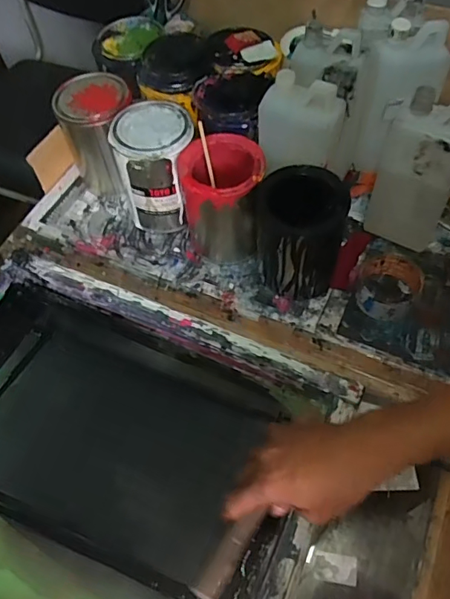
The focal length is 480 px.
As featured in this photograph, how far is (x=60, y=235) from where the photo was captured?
0.71 meters

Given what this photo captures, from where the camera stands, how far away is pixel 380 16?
63.5cm

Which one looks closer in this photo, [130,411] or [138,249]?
[130,411]

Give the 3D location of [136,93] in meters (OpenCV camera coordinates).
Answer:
(-0.126, -0.296, 0.702)

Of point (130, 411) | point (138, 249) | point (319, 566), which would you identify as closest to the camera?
point (319, 566)

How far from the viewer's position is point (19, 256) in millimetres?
645

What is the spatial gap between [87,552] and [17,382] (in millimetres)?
216

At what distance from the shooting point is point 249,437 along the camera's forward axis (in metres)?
0.53

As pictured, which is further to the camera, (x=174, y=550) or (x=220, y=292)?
(x=220, y=292)

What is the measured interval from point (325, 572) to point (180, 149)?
0.49m

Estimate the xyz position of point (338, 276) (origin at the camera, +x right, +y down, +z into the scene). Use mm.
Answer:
(159, -32, 673)

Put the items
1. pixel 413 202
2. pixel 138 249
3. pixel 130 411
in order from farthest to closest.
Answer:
1. pixel 138 249
2. pixel 413 202
3. pixel 130 411

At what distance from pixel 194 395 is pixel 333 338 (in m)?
0.19

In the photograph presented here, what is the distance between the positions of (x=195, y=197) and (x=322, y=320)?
0.22 metres

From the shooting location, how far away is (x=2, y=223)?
48.51 inches

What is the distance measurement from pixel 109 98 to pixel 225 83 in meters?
0.16

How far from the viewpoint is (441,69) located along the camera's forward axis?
60.9cm

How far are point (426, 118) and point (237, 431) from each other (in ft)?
1.34

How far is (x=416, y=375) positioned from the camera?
22.51 inches

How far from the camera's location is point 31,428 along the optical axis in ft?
1.83

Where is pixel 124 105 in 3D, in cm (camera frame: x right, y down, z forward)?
(-13.3, -26.0, 65.4)

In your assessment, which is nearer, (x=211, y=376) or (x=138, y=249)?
(x=211, y=376)

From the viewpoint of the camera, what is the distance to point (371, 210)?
25.82 inches
